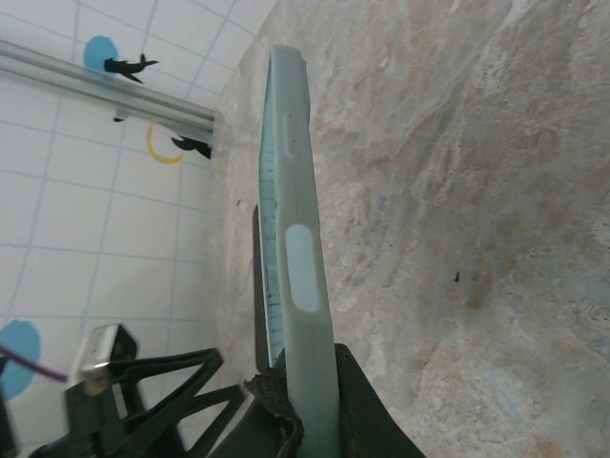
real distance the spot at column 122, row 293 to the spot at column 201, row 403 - 25.2 cm
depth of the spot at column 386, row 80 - 23.1 cm
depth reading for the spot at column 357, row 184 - 23.8 cm
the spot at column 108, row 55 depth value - 50.8 cm
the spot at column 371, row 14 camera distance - 25.7 cm
